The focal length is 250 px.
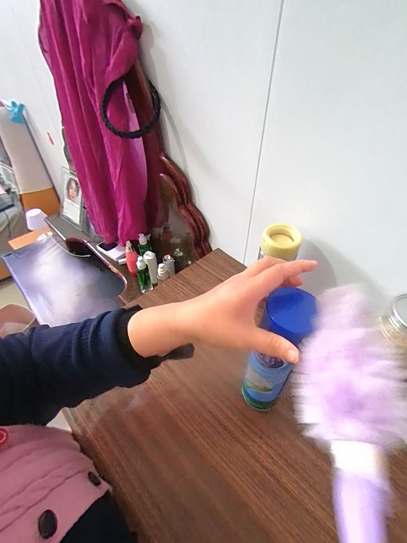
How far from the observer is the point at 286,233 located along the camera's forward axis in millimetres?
466

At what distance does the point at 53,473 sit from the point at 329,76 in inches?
24.63

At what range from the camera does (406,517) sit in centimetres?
32.9

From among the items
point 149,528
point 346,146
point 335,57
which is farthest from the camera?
point 346,146

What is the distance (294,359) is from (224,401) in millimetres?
239

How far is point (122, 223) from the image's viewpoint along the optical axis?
0.858m

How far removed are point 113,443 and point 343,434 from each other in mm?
343

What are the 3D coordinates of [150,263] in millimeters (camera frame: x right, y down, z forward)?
(-187, -28, 881)

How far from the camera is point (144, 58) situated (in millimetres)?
563

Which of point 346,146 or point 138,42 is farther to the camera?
point 138,42

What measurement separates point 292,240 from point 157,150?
45.4cm

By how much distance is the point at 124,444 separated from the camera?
1.252ft

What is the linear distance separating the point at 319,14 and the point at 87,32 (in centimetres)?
55.6

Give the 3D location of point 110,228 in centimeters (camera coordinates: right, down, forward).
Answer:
(-37.9, -17.3, 102.4)

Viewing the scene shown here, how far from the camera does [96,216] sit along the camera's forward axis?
41.41 inches

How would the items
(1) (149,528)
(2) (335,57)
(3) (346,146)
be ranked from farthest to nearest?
(3) (346,146) → (2) (335,57) → (1) (149,528)

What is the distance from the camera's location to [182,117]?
2.056 ft

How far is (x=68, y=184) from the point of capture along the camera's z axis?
1.191 m

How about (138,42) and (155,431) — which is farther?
(138,42)

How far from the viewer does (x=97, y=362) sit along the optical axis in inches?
11.33

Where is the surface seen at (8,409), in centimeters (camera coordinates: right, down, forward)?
(-20.6, 14.6, 26.2)

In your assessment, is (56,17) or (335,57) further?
(56,17)

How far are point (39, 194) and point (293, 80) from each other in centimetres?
201.3
